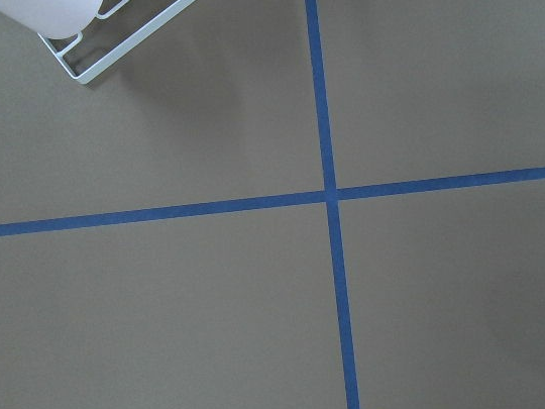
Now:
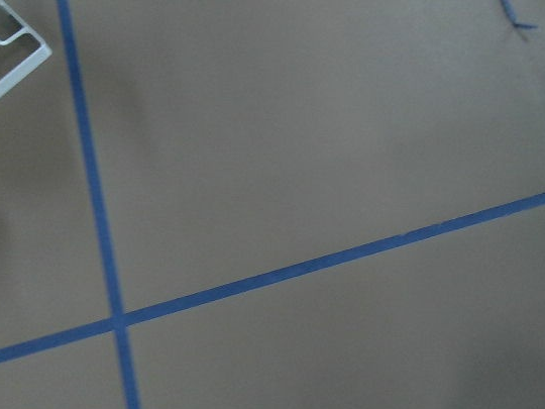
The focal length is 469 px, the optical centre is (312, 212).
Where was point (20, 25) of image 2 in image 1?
out of view
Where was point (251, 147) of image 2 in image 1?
[472, 49]
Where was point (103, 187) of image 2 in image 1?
[327, 69]
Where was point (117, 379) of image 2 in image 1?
[324, 245]
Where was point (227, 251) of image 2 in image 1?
[436, 148]
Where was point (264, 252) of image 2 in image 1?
[471, 154]
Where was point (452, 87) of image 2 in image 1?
out of view
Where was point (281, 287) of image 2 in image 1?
[482, 189]
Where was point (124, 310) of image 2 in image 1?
[336, 186]
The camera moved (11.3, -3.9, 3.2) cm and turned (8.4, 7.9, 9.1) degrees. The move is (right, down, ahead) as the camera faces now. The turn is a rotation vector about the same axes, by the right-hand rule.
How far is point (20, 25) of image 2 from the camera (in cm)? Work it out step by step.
In image 1: out of view, so can't triangulate
Depth by eye ≈ 40.3 cm
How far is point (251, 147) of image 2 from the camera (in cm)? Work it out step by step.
In image 1: (472, 49)
Lens distortion: small
Without the rotation = (472, 49) rotated by (-8.4, -7.9, -9.1) degrees = (378, 110)
Shift in x = 378 − 251 = 127 px
Pixels from centre = 378 − 312 = 66 px
Depth = (focal length × move right − pixels from centre × move ahead) / shift = (469 × 11.3 − 66 × 3.2) / 127 = (5299.7 − 211.2) / 127 = 5088.5 / 127 = 40.1 cm
